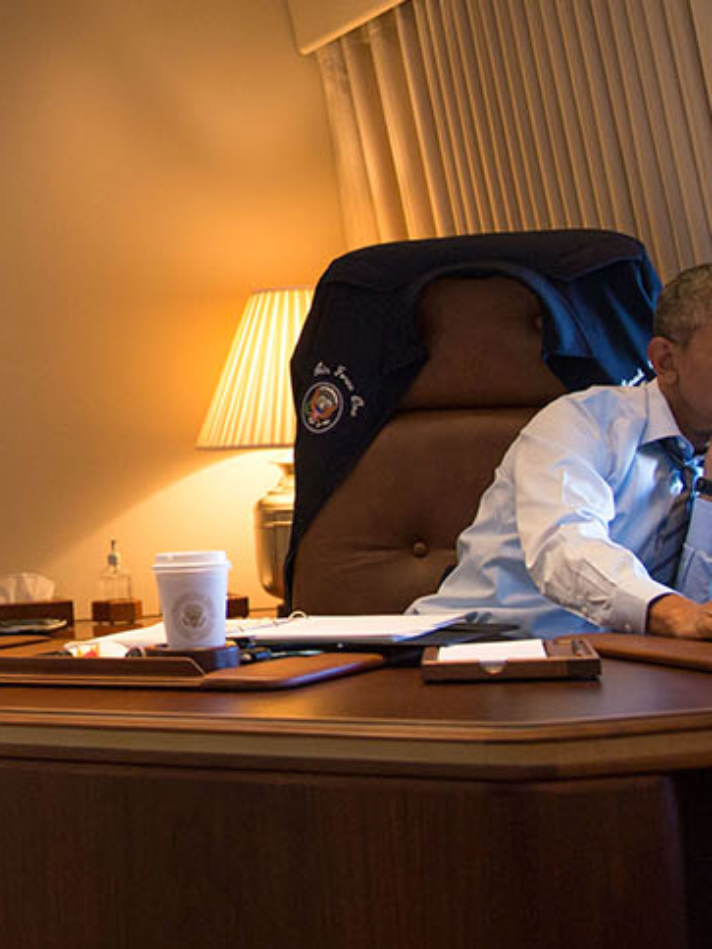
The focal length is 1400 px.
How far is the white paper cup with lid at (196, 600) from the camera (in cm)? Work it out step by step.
Edges: (191, 551), (191, 650)
Physical span ≈ 9.7 cm
Apparent span = 650 - 551 = 99 px
Distance = focal length × physical span / apparent span = 1400 × 9.7 / 99 = 137.2 cm
